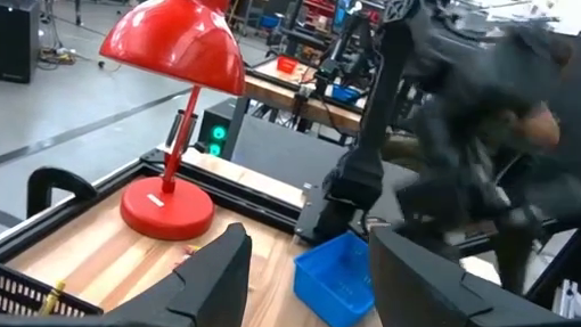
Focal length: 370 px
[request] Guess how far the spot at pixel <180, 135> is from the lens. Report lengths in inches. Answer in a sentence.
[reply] The z-distance from the camera to the spot at pixel <180, 135> is 22.4 in.
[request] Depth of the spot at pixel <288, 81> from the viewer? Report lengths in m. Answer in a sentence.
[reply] The distance between the lens and the spot at pixel <288, 81> is 1.843 m.
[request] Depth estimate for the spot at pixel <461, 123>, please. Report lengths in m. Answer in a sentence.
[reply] The spot at pixel <461, 123> sits 0.339 m from the camera.
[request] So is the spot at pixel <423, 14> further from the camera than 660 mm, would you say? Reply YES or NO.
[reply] NO
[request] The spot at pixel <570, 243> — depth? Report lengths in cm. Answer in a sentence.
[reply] The camera sees the spot at pixel <570, 243> at a depth of 57.3 cm.
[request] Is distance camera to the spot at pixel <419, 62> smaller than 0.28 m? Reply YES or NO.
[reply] NO
